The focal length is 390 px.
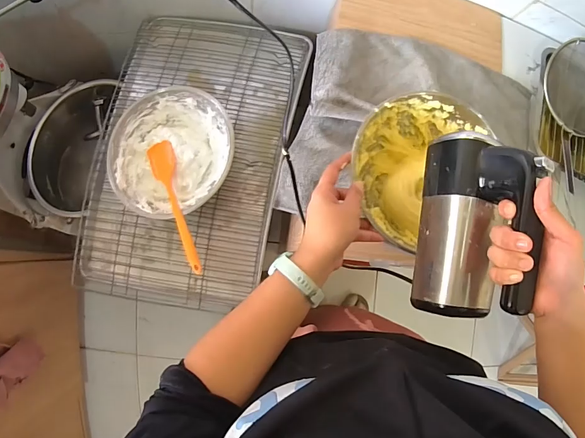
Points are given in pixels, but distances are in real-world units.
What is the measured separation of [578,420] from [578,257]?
16.0cm

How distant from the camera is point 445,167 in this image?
368mm

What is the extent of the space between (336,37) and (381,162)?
0.209m

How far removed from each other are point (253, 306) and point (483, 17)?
0.642 m

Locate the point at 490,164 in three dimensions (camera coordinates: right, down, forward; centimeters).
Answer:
(18.0, -5.5, 32.7)

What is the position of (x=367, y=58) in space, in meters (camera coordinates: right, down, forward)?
(0.101, -0.250, 0.558)

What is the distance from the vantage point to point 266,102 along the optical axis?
823 mm

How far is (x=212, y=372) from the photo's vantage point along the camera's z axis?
32.9 centimetres

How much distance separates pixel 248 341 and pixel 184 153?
46.7 cm

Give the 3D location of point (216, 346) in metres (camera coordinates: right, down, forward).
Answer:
(-0.074, 0.113, 0.342)

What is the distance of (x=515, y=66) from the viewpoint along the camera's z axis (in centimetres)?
60.0

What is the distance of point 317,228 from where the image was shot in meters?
0.402

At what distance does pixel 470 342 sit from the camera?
1.274 metres

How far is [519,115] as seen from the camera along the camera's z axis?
57.3 centimetres

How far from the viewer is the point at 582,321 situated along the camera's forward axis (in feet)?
0.861

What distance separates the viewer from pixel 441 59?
571mm
